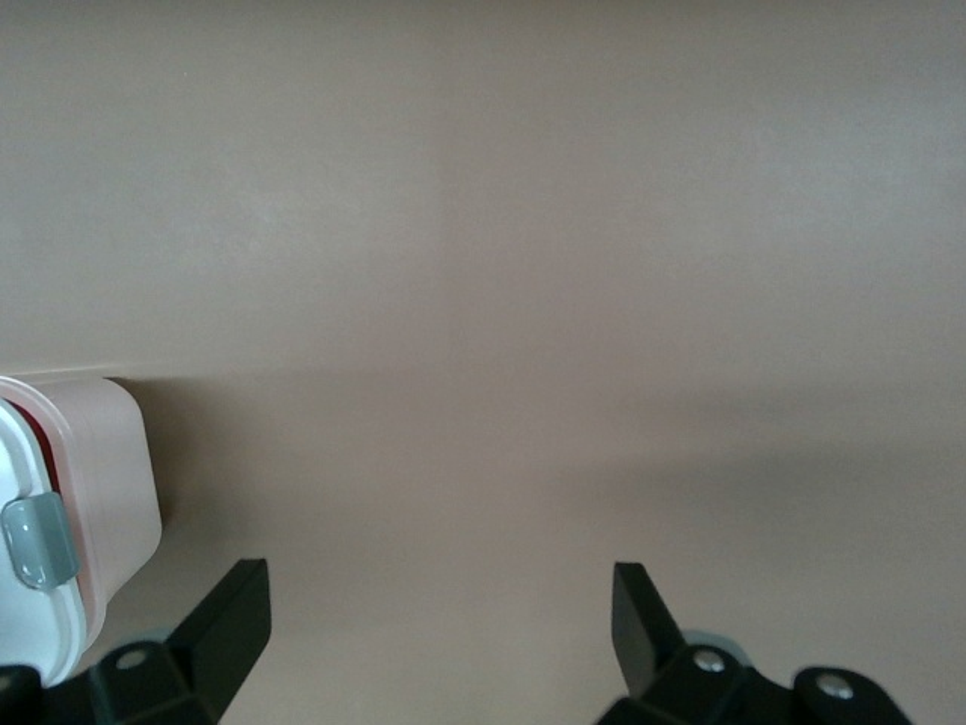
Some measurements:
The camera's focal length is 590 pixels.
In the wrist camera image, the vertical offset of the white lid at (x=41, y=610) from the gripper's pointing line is 15.8 centimetres down.
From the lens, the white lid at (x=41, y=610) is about 43.9 centimetres away.
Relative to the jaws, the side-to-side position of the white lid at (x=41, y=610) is 32.4 centimetres to the left.
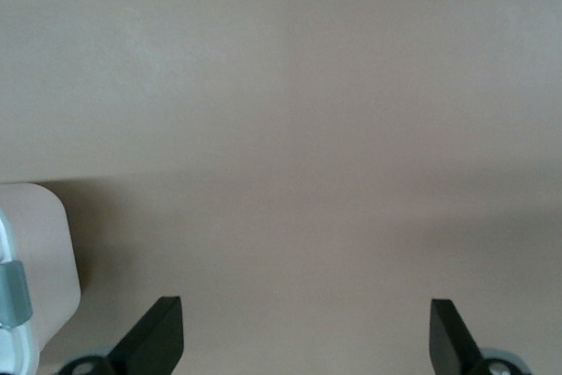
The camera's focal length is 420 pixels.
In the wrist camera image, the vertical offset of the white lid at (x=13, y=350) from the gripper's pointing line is 16.7 centimetres down.
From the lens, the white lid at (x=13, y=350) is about 42.6 centimetres away.
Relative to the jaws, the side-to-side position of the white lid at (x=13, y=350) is 31.9 centimetres to the left.
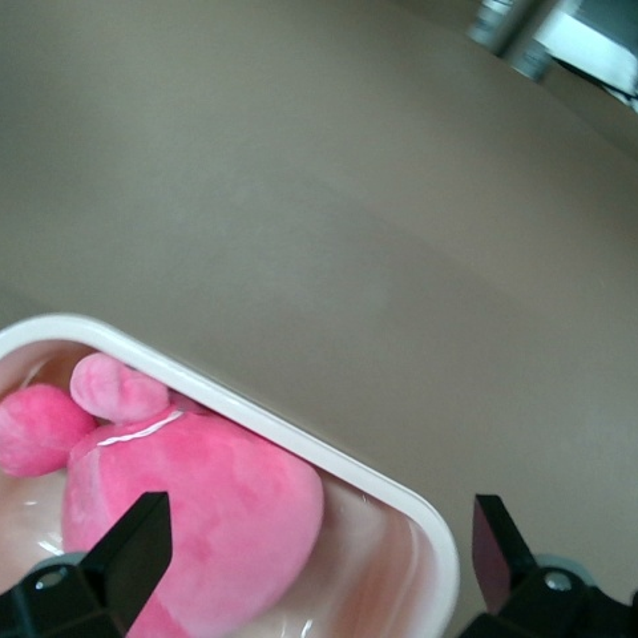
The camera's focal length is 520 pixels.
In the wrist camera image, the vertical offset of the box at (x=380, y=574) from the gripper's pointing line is 16.9 centimetres down.
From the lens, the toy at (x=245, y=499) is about 33.4 centimetres away.
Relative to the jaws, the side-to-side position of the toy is 6.4 centimetres to the left.
